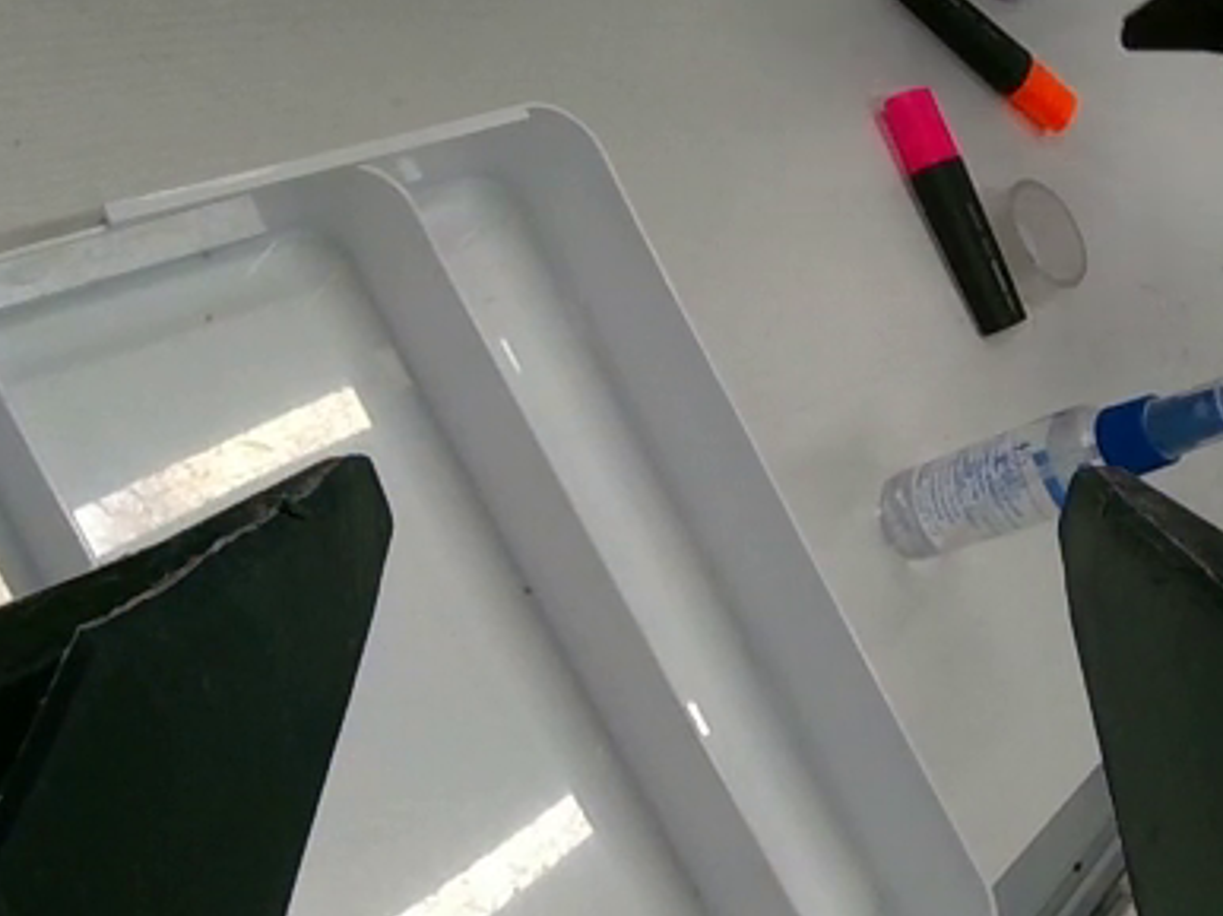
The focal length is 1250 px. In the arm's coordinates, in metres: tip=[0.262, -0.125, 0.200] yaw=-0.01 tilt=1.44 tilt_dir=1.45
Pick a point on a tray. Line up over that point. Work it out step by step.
Tray: at (635, 847)
Where the gripper would land: (231, 744)
Offset right in the picture ≈ 0.107 m
Offset up in the picture ≈ -0.012 m
Picture right, in the arm's axes = (cos(yaw), sin(yaw)) = (cos(-0.01), sin(-0.01)) = (1.000, -0.010)
Picture up, in the arm's axes = (-sin(yaw), cos(yaw)) = (0.010, 1.000)
Move = offset right * picture right + offset up * picture up = 0.107 * (1.000, -0.010) + (-0.012) * (0.010, 1.000) = (0.107, -0.013) m
New position = tip + move = (0.262, -0.125) + (0.107, -0.013) = (0.369, -0.138) m
Length of the move = sqrt(0.107^2 + (-0.013)^2) = 0.108 m
Lined up already (within 0.02 m)? 0.108 >= 0.02, so no
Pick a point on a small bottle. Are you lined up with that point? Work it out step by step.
Small bottle: at (993, 489)
Where the gripper would land: (231, 744)
Offset right in the picture ≈ 0.205 m
Offset up in the picture ≈ 0.101 m
Picture right, in the arm's axes = (cos(yaw), sin(yaw)) = (cos(-0.01), sin(-0.01)) = (1.000, -0.010)
Picture up, in the arm's axes = (-sin(yaw), cos(yaw)) = (0.010, 1.000)
Move = offset right * picture right + offset up * picture up = 0.205 * (1.000, -0.010) + 0.101 * (0.010, 1.000) = (0.206, 0.099) m
New position = tip + move = (0.262, -0.125) + (0.206, 0.099) = (0.468, -0.026) m
Length of the move = sqrt(0.206^2 + 0.099^2) = 0.229 m
Lined up (within 0.02 m)? 0.229 >= 0.02, so no
